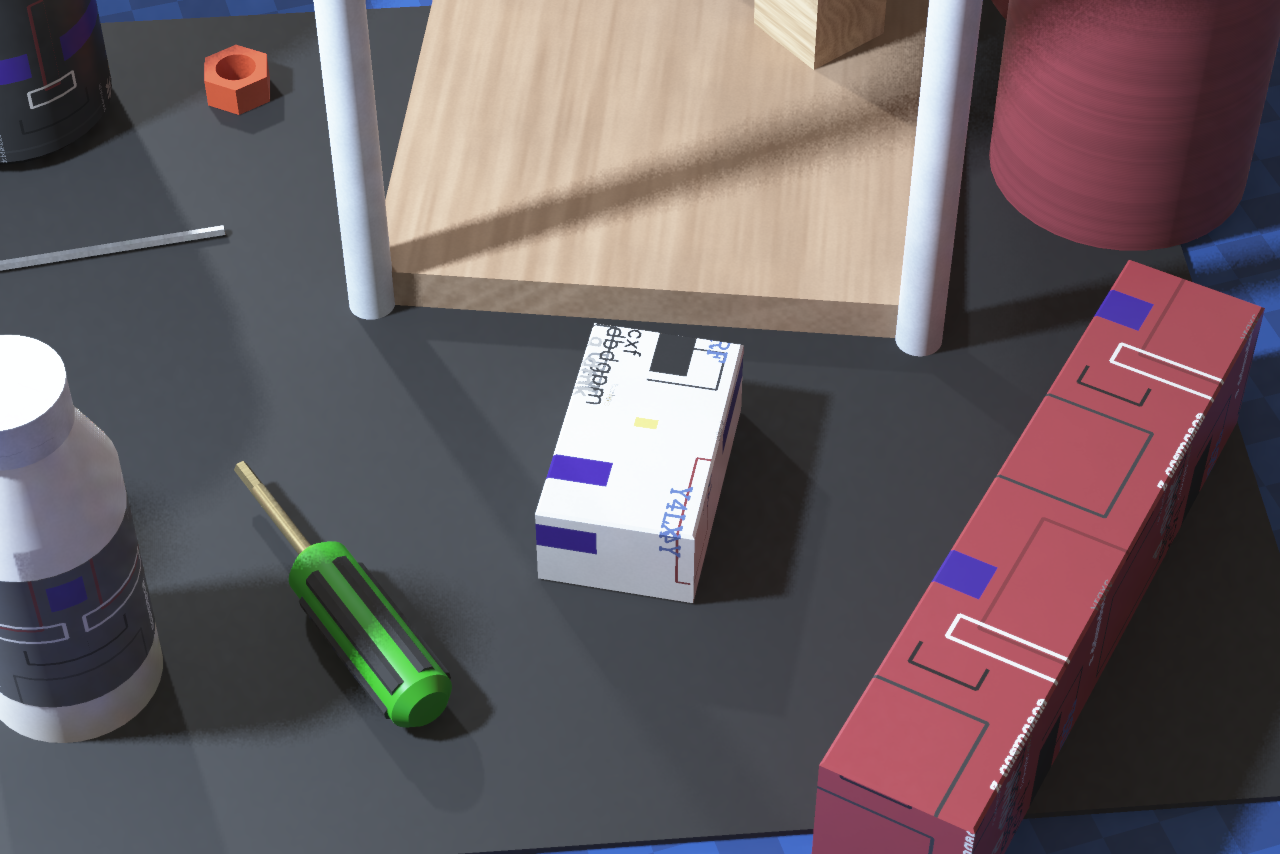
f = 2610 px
[INFO] closer: the box located at (640, 463) or the nut located at (237, 79): the box
[INFO] point (302, 513) minus point (1039, 679) depth: 9.6 cm
[INFO] point (1224, 237) behind point (1042, 643) (depth): 16.4 cm
[INFO] deeper of point (1277, 69) and point (935, 676): point (1277, 69)
